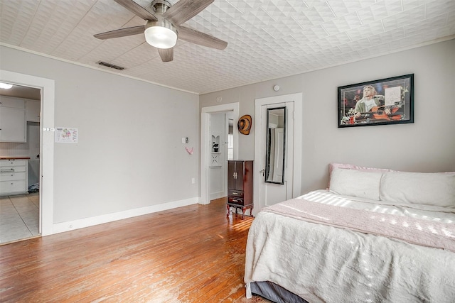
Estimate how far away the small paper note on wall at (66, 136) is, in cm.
335.0
